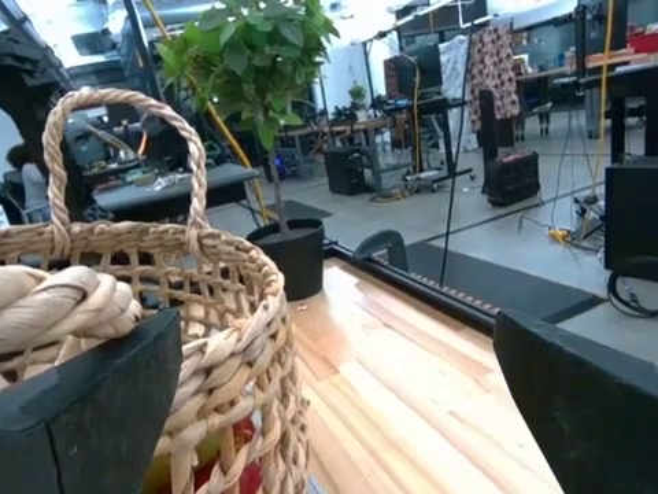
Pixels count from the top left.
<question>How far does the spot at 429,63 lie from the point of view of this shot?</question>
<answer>508 centimetres.</answer>
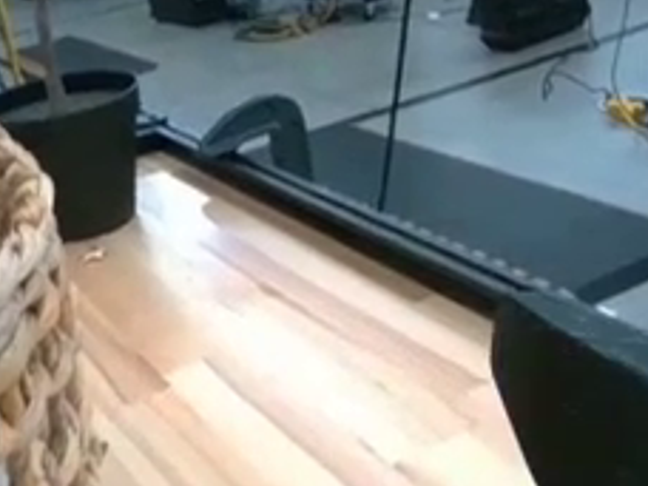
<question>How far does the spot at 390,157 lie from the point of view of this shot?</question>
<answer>345 centimetres.</answer>
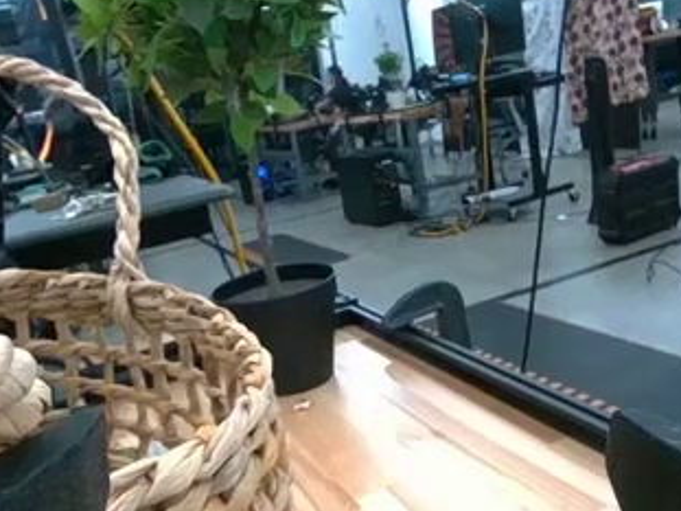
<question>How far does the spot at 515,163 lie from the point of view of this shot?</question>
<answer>584 centimetres.</answer>
